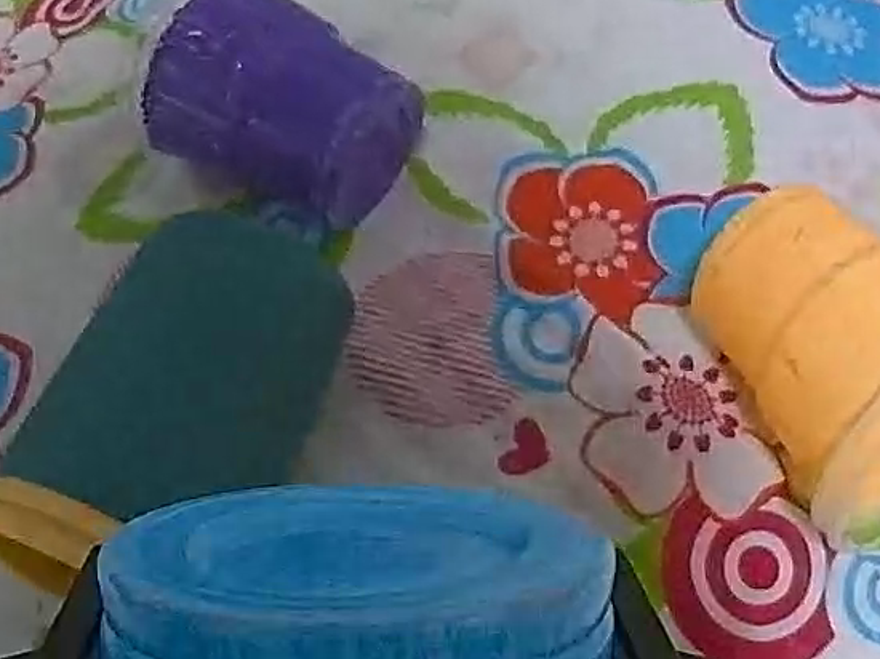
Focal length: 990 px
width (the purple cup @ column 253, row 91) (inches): 2.2
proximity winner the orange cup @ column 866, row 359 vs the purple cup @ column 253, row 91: orange cup
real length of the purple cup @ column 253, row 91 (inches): 3.5
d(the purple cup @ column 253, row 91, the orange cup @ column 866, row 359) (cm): 18.9
